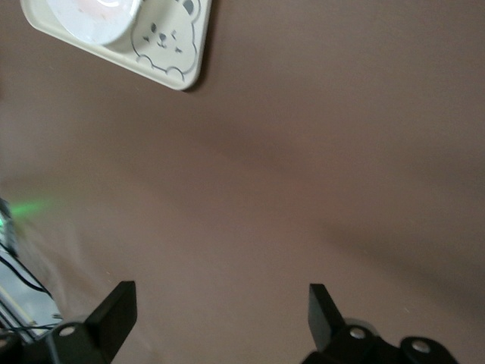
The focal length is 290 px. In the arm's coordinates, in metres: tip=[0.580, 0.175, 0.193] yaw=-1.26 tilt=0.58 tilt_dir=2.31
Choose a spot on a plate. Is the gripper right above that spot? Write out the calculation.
Plate: at (96, 22)
Spot straight below the gripper: (323, 184)
Gap right in the image ≈ -0.345 m
Gap up in the image ≈ 0.189 m
Image right, in the arm's axes = (cos(yaw), sin(yaw)) = (cos(-1.26), sin(-1.26)) = (0.306, -0.952)
Image up, in the arm's axes = (-sin(yaw), cos(yaw)) = (0.952, 0.306)
Move = gap right × image right + gap up × image up = -0.345 × (0.306, -0.952) + 0.189 × (0.952, 0.306) = (0.074, 0.386) m
Goal = tip + move = (0.580, 0.175) + (0.074, 0.386) = (0.654, 0.561) m
Length of the move = √(0.074² + 0.386²) = 0.393 m
Lined up (within 0.02 m)? 0.393 ≥ 0.02, so no
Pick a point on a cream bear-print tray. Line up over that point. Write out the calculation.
Cream bear-print tray: at (161, 48)
Spot straight below the gripper: (323, 184)
Gap right in the image ≈ -0.221 m
Gap up in the image ≈ 0.148 m
Image right, in the arm's axes = (cos(yaw), sin(yaw)) = (cos(-1.26), sin(-1.26)) = (0.306, -0.952)
Image up, in the arm's axes = (-sin(yaw), cos(yaw)) = (0.952, 0.306)
Move = gap right × image right + gap up × image up = -0.221 × (0.306, -0.952) + 0.148 × (0.952, 0.306) = (0.073, 0.256) m
Goal = tip + move = (0.580, 0.175) + (0.073, 0.256) = (0.653, 0.431) m
Length of the move = √(0.073² + 0.256²) = 0.266 m
Already lined up (within 0.02 m)? 0.266 ≥ 0.02, so no
